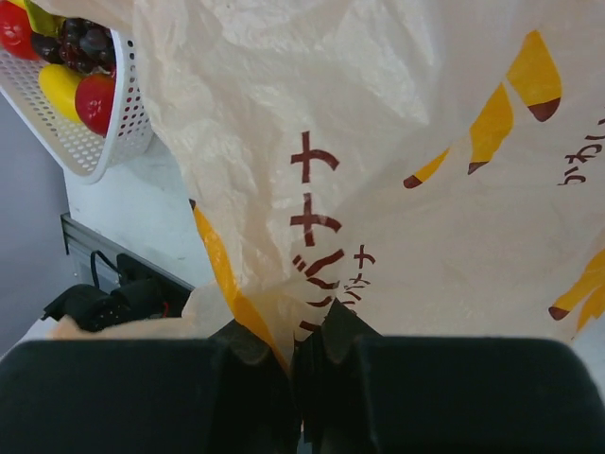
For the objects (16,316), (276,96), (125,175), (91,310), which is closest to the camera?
(276,96)

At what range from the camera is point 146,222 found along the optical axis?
57.6 cm

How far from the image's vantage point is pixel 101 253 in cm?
68.0

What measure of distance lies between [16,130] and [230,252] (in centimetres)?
74.3

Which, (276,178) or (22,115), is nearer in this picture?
(276,178)

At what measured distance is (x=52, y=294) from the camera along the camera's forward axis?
0.778 m

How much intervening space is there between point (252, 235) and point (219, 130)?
0.025m

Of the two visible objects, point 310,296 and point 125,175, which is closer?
point 310,296

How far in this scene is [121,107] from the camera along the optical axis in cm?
39.1

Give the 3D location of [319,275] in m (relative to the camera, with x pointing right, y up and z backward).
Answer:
(0.004, -0.011, -0.079)

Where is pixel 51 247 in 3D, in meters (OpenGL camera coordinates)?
(-0.503, -0.044, -0.744)

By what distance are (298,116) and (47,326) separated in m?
0.545

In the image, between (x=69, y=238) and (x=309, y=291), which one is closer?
(x=309, y=291)

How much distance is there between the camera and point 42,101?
0.533 m

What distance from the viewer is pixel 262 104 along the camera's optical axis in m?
0.080

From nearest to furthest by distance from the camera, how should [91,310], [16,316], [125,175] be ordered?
[91,310] < [125,175] < [16,316]

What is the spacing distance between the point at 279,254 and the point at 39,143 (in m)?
0.769

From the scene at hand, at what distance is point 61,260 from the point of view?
77.2 cm

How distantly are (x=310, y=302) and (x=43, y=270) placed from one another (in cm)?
84.9

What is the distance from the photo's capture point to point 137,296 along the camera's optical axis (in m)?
0.559

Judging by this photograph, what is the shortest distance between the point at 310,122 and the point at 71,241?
81.6cm

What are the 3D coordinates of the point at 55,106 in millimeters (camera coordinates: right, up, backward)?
(-340, 166, -510)

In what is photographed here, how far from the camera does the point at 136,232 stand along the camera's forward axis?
0.598m
